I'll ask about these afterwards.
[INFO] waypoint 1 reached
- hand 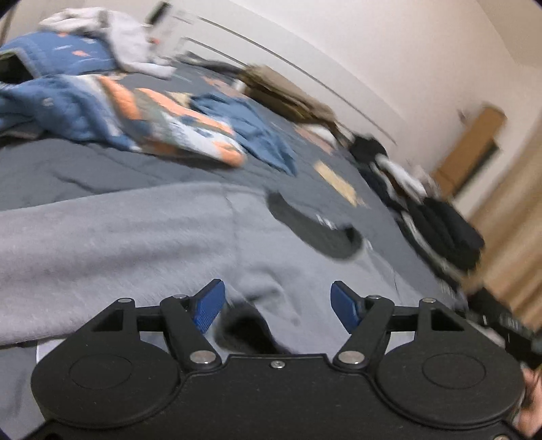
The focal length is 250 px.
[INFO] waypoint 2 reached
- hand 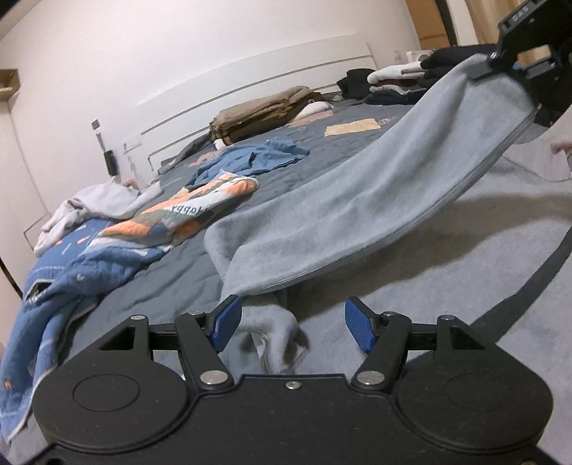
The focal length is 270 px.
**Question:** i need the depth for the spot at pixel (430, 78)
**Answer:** 77.4 centimeters

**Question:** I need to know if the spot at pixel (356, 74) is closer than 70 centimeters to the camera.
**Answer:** no

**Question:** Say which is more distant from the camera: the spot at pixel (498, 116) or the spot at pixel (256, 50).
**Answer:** the spot at pixel (256, 50)

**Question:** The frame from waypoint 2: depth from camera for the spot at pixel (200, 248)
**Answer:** 40.0 centimeters

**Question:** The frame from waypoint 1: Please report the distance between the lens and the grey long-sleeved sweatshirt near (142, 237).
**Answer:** 22.2 centimeters

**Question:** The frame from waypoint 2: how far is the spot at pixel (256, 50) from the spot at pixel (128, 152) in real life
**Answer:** 113.4 centimeters

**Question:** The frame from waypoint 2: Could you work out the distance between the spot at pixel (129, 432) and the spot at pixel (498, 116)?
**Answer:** 28.3 centimeters

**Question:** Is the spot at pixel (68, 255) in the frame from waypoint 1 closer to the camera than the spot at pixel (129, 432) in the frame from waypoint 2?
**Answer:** no

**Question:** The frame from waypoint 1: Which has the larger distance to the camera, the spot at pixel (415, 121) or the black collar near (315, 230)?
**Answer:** the spot at pixel (415, 121)

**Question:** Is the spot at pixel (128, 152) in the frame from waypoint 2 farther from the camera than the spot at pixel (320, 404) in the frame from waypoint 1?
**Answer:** yes

